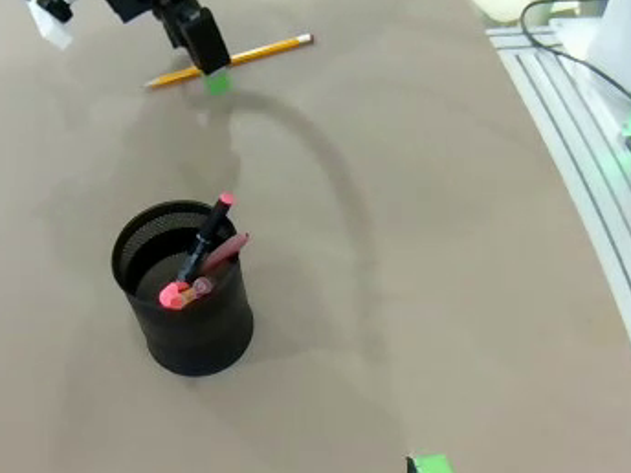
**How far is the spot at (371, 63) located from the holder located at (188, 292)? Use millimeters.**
384

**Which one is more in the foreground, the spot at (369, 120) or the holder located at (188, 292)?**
holder located at (188, 292)

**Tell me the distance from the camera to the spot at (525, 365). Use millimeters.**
470

